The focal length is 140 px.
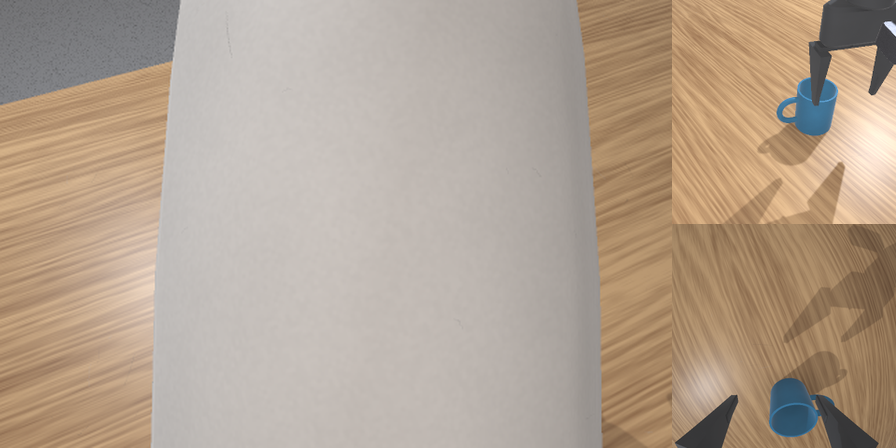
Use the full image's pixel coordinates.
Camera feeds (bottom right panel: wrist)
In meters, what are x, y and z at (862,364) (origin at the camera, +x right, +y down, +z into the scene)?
(0.155, 0.057, 0.236)

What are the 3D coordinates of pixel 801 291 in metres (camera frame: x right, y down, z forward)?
(0.029, -0.072, 0.213)

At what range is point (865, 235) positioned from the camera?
0.674ft

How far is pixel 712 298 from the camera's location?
204mm

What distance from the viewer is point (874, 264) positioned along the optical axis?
0.215 meters

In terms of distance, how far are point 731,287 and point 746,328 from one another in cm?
7.3

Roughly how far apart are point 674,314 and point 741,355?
159 mm

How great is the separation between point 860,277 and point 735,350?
0.266 m

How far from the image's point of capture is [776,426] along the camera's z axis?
6.72 inches

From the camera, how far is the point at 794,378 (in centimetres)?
22.9

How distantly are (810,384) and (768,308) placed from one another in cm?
15.2

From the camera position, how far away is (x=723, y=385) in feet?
0.732

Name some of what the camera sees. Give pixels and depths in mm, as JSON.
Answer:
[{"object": "mug", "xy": [792, 415], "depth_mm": 210}]

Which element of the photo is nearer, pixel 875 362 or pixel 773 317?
pixel 773 317

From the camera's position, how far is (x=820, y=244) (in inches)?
8.04

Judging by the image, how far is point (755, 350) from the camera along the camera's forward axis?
21.9cm

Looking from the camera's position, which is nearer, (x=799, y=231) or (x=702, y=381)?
(x=799, y=231)
